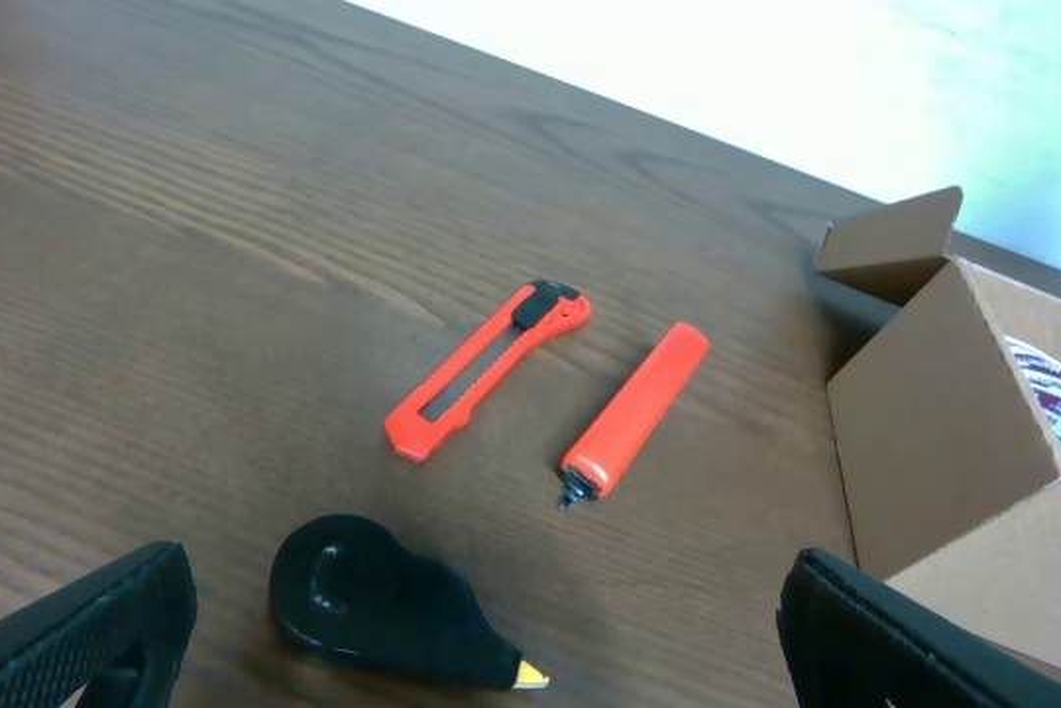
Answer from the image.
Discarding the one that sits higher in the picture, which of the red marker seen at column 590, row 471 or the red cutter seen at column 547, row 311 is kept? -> the red marker
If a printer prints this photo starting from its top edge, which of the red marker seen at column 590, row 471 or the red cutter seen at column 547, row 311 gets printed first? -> the red cutter
